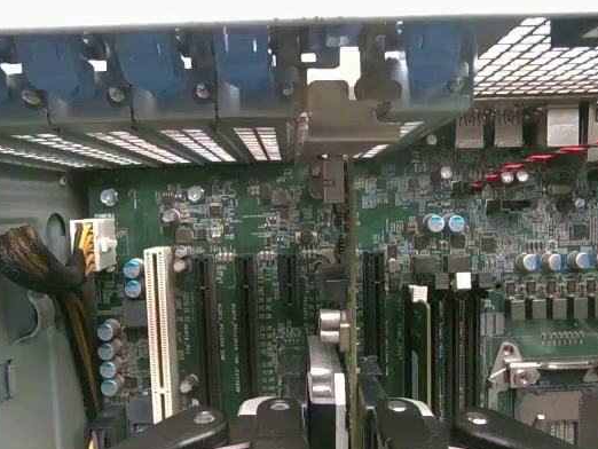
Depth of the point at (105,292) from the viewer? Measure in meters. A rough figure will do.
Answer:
About 0.22 meters
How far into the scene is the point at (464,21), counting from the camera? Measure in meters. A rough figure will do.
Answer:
About 0.07 meters
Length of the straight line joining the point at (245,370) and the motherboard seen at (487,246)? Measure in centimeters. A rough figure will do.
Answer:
About 13 centimeters
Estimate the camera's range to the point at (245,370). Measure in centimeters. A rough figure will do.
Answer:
About 22 centimeters
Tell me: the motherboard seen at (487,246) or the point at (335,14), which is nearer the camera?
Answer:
The point at (335,14)
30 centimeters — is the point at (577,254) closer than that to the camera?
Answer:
Yes
